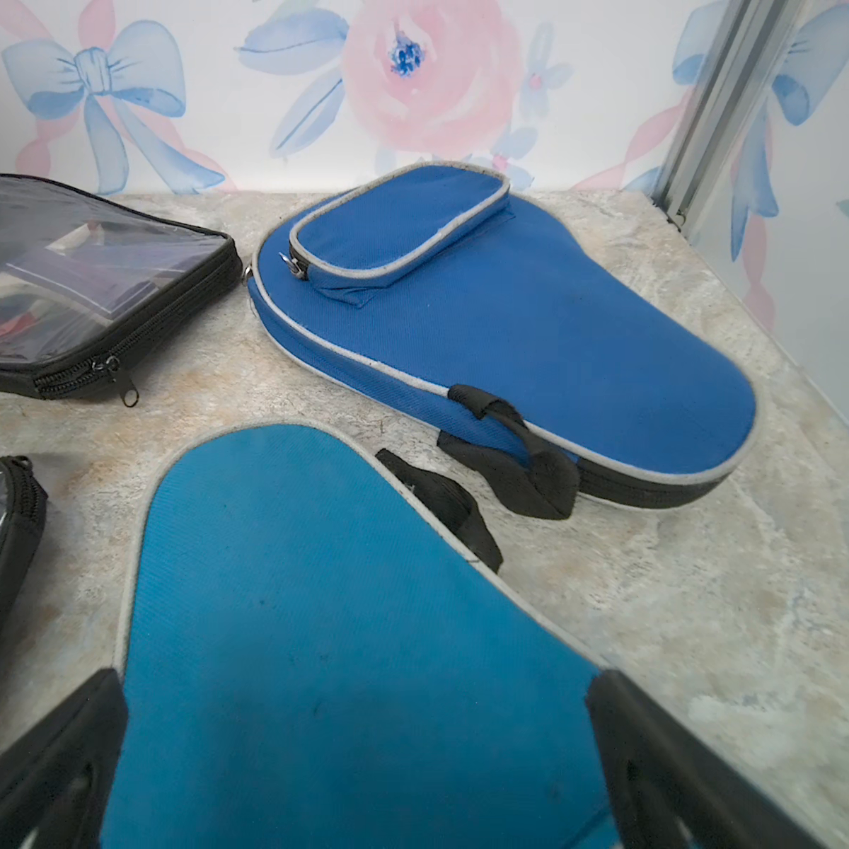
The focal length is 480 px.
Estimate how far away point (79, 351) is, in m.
0.245
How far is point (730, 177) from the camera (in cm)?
41.4
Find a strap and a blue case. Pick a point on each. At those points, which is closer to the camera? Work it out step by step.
Strap: pixel (538, 490), depth ≈ 21.2 cm
Blue case: pixel (425, 287), depth ≈ 27.9 cm
Compare the depths: 21.2 < 27.9
Answer: strap
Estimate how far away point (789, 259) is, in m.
0.359
